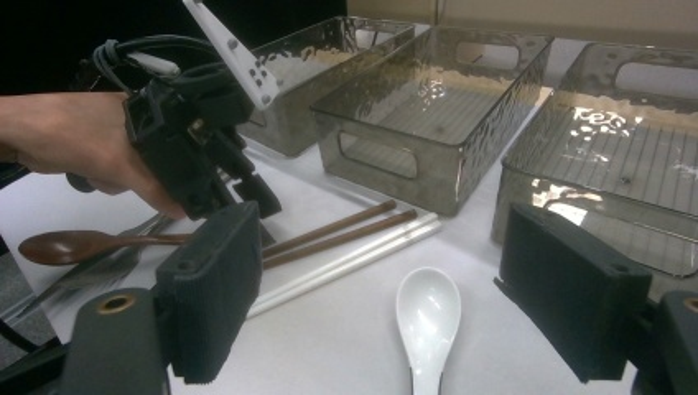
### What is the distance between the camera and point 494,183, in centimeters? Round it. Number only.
34

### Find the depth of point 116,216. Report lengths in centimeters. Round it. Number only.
37

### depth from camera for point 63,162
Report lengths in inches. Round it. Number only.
9

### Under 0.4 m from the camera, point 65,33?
no

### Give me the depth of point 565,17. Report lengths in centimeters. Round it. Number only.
64

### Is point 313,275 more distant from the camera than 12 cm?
yes

